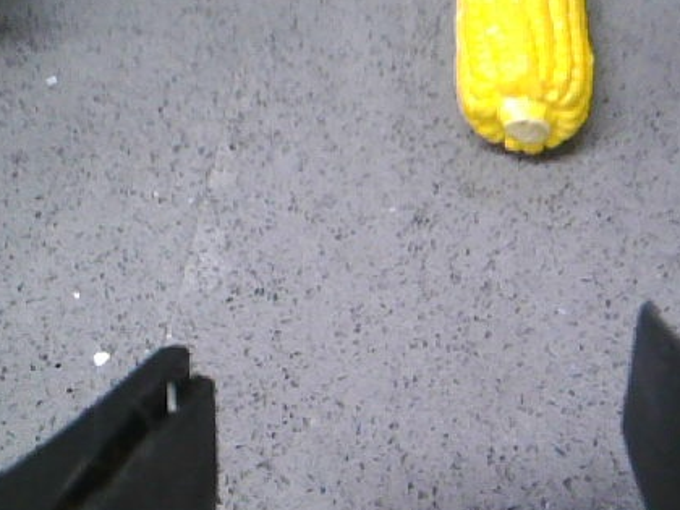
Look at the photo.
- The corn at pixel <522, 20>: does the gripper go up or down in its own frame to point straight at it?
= up
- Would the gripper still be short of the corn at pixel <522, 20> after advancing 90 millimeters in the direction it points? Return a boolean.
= True
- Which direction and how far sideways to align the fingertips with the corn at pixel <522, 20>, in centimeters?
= right: 4.0
